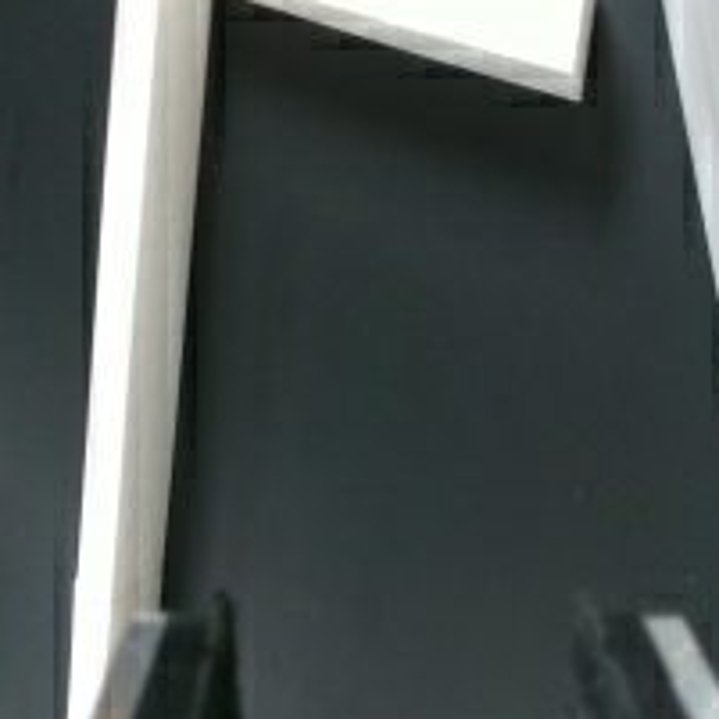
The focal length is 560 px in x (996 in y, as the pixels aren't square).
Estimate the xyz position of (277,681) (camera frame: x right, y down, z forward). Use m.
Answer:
(-0.036, 0.079, 0.247)

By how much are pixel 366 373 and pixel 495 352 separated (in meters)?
0.051

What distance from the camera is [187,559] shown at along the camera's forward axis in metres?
0.266

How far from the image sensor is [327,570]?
0.766 feet

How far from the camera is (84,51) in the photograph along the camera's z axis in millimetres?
281

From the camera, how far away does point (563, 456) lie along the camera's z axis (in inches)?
7.51

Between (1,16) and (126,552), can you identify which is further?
(1,16)

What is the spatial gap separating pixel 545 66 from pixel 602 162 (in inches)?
1.33

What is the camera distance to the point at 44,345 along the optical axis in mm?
302

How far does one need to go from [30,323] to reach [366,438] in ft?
0.652

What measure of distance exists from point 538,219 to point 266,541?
0.136m

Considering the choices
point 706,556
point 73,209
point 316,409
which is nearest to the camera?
point 706,556

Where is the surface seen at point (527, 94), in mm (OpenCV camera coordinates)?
(57, -50, 190)

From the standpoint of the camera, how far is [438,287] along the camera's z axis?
207mm

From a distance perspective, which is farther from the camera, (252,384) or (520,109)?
(252,384)

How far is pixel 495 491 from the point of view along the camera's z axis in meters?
0.201

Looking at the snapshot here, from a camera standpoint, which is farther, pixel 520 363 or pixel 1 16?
pixel 1 16

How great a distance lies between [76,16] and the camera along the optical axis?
28.2 cm

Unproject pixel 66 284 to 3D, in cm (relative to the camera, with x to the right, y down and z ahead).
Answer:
(-14.9, -2.2, 29.3)

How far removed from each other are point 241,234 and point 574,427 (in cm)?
14.2

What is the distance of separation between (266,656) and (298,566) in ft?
0.098

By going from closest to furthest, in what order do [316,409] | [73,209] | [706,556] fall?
[706,556] → [316,409] → [73,209]

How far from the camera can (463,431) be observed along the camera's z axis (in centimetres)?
20.6
